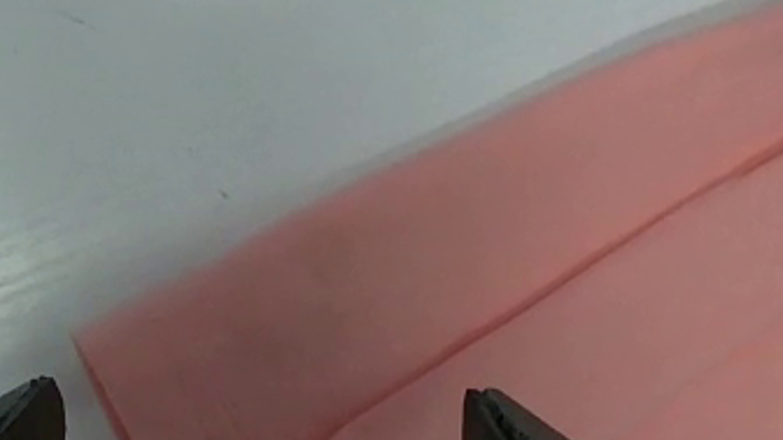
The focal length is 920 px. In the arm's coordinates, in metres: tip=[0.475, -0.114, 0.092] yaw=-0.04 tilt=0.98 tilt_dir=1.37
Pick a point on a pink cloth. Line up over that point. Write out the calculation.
Pink cloth: pixel (746, 254)
Spot straight below the gripper: (199, 391)
Error right in the picture ~ 0.157 m
Error up in the picture ~ 0.040 m
Picture right, in the arm's axes = (cos(yaw), sin(yaw)) = (cos(-0.04), sin(-0.04)) = (0.999, -0.040)
Picture up, in the arm's axes = (-sin(yaw), cos(yaw)) = (0.040, 0.999)
Move = error right * picture right + error up * picture up = 0.157 * (0.999, -0.040) + 0.040 * (0.040, 0.999) = (0.158, 0.034) m
Target = tip + move = (0.475, -0.114) + (0.158, 0.034) = (0.633, -0.080) m
Distance to move = sqrt(0.158**2 + 0.034**2) = 0.162 m
Lined up already (within 0.02 m)? 0.162 >= 0.02, so no
